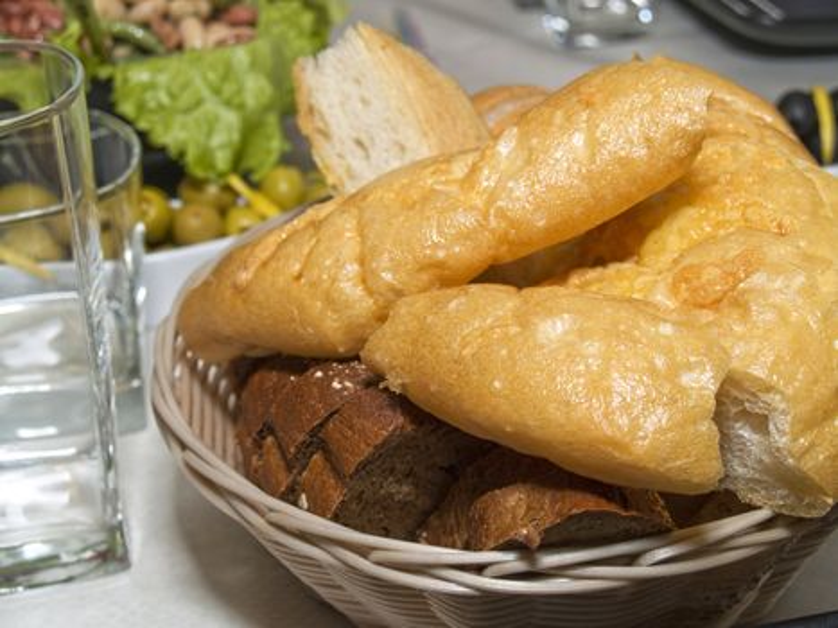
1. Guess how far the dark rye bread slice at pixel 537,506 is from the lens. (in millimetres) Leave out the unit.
558
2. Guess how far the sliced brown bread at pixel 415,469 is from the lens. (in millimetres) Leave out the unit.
601
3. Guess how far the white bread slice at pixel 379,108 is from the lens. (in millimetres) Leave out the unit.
692
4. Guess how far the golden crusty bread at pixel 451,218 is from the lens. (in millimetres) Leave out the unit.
593
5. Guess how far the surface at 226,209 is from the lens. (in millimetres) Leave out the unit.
916
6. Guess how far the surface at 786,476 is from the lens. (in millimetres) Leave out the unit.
558
